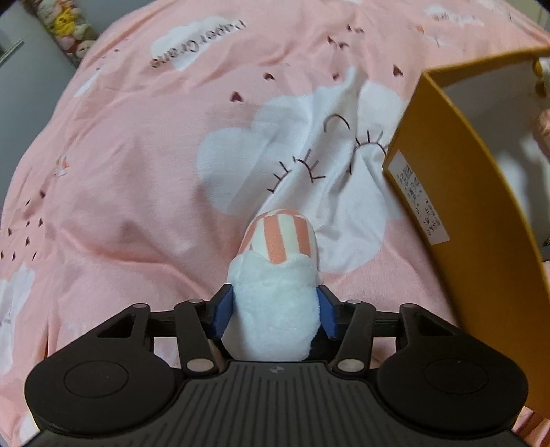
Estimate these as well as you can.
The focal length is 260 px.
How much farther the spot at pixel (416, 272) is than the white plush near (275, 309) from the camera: 2.0in.
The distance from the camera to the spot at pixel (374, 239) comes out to 7.7in.
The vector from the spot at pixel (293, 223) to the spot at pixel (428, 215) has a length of 3.7in.
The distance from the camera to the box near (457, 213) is 4.6in.
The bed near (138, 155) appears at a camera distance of 6.9in.
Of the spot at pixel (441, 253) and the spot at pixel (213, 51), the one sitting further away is the spot at pixel (213, 51).
